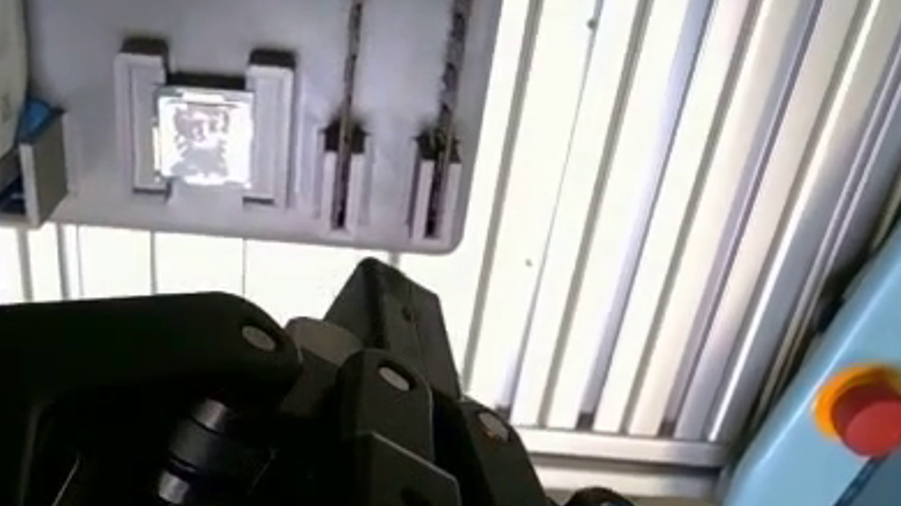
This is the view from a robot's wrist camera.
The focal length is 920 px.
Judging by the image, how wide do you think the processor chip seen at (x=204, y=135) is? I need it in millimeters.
36 millimeters
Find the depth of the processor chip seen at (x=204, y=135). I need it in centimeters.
33.9 centimeters
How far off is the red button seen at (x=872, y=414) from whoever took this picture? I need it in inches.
13.8 inches
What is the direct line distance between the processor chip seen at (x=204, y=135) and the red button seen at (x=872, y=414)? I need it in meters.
0.277 meters
